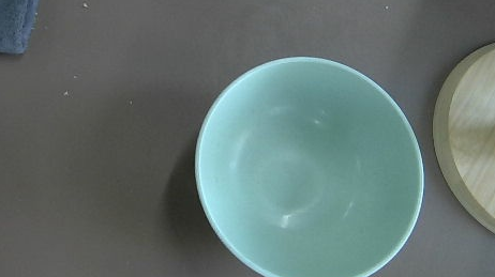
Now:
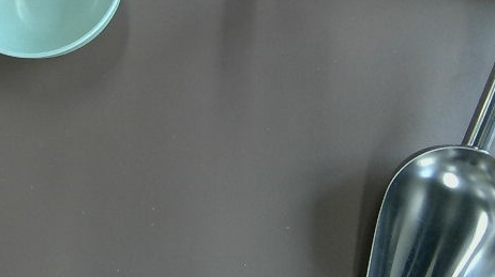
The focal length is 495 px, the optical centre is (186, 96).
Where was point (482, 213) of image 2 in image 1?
out of view
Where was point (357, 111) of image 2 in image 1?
out of view
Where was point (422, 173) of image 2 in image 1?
out of view
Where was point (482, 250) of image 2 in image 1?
out of view
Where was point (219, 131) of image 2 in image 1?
out of view
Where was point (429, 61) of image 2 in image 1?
out of view
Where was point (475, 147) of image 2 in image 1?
out of view
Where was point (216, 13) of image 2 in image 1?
[469, 265]
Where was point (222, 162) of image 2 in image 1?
out of view
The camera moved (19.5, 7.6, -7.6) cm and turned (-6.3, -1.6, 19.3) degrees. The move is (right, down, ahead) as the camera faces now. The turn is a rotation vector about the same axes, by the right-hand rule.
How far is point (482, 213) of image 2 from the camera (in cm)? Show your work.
Same point in image 1: out of view, so can't triangulate
Depth ≈ 34.7 cm
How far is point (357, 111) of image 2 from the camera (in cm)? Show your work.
Same point in image 1: out of view, so can't triangulate
Depth ≈ 39.3 cm
